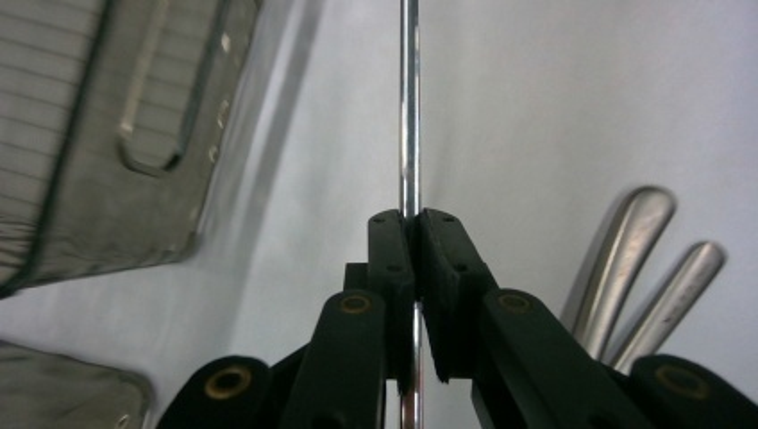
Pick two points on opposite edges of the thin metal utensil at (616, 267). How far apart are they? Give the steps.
True span ≈ 1.7 cm
Endpoints: (597, 258), (636, 277)
Apparent span = √((636 − 597)² + (277 − 258)²) = 43 px
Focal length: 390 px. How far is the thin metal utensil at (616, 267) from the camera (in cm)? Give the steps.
Depth = focal length × true span / apparent span = 390 × 1.7 / 43 = 15.4 cm
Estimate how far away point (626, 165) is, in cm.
15.8
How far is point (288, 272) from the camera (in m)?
0.156
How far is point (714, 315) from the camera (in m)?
0.155
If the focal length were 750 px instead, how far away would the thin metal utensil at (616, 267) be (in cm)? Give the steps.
Depth = focal length × true span / apparent span = 750 × 1.7 / 43 = 29.7 cm
